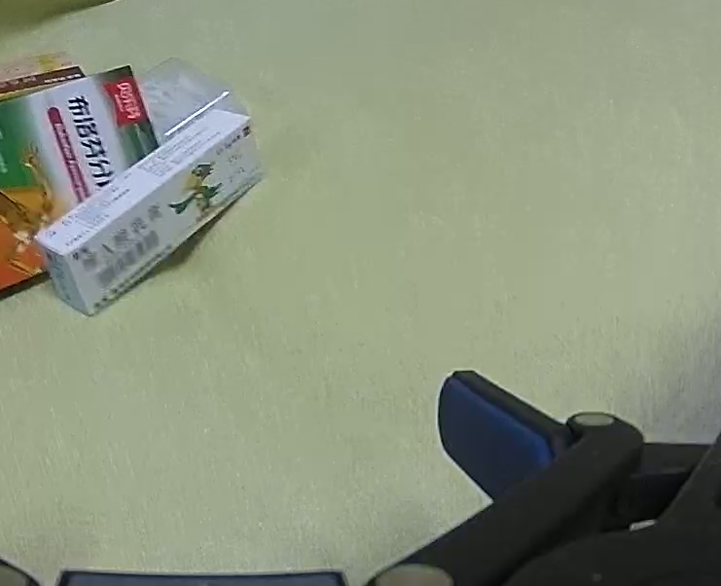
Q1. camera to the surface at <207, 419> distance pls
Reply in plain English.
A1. 267 mm from the camera.

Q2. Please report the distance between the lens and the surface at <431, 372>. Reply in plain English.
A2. Depth: 275 mm.

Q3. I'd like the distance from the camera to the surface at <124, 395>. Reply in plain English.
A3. Around 276 mm.

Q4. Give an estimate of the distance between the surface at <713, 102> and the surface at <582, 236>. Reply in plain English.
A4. About 149 mm, straight-line.

